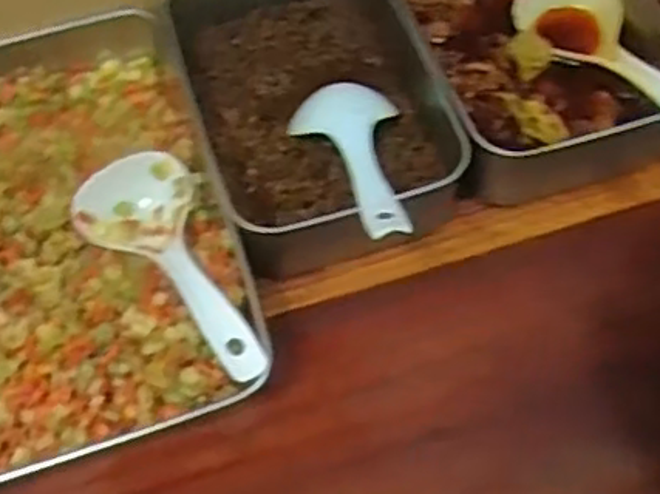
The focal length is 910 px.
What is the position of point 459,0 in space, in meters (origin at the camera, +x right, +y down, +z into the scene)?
(0.086, -0.163, 0.604)

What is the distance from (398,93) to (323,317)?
0.157 meters

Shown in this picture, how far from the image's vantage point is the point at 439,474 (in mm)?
496

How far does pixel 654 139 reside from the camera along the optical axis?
58.4cm

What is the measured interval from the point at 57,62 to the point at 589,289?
37.7cm

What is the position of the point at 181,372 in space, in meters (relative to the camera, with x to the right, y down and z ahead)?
(-0.078, 0.066, 0.481)

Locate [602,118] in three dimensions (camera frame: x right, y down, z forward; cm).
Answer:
(16.6, -7.9, 55.6)

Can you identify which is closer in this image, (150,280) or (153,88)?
(150,280)

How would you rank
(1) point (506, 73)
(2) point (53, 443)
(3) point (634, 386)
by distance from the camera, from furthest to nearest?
1. (1) point (506, 73)
2. (3) point (634, 386)
3. (2) point (53, 443)

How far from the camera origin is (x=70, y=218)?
54.5 cm

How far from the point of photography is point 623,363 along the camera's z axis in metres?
0.520

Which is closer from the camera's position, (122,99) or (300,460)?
(300,460)

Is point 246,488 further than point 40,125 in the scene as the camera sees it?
No

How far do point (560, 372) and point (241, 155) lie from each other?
23.5 centimetres

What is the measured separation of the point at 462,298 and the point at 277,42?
0.689 feet

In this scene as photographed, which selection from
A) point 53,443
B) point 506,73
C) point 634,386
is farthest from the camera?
point 506,73

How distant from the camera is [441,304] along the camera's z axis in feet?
1.821

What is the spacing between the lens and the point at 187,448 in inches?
19.72

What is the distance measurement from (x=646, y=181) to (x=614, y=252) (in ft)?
0.172

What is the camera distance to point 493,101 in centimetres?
55.0

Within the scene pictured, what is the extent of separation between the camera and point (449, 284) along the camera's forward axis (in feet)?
1.852

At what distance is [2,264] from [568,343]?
1.085 feet

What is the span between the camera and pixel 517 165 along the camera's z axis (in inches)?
22.55
